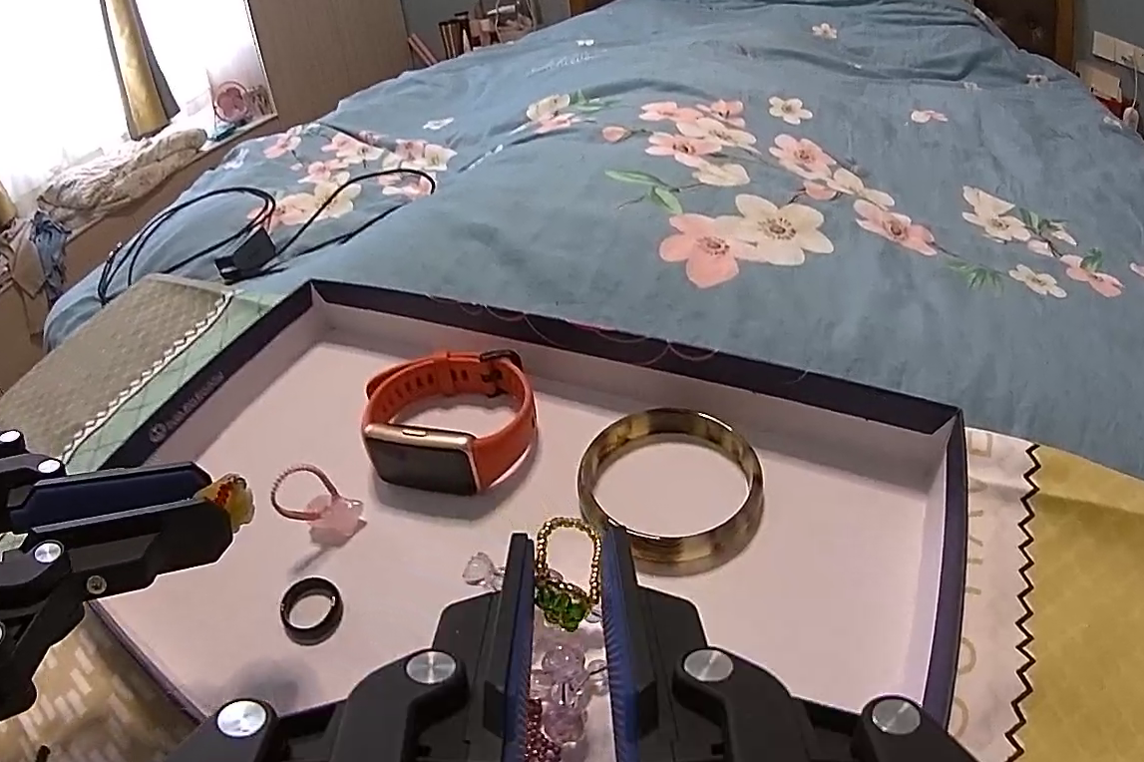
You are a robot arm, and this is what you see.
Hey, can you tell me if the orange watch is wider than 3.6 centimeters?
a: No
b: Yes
b
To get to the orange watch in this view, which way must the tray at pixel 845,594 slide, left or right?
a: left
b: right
a
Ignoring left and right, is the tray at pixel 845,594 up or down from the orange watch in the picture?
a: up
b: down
b
